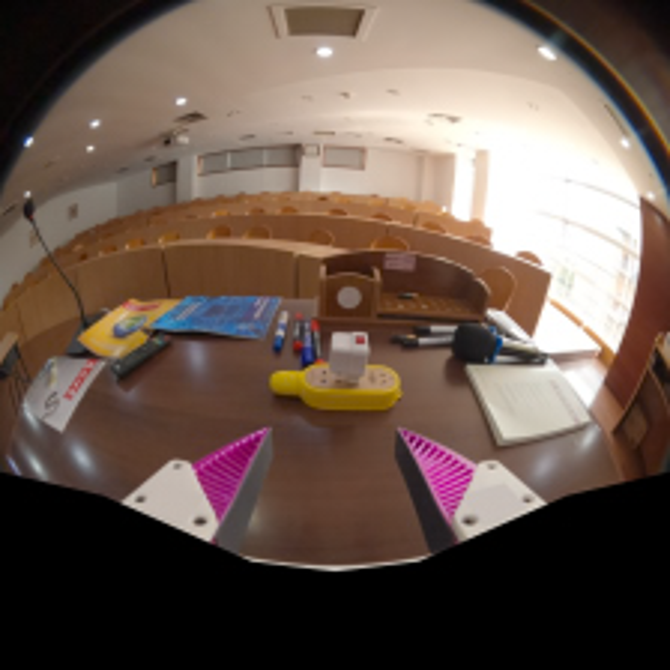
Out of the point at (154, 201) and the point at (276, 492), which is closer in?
point at (276, 492)
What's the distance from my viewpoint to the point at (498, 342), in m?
0.43
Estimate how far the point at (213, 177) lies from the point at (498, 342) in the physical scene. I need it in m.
7.62
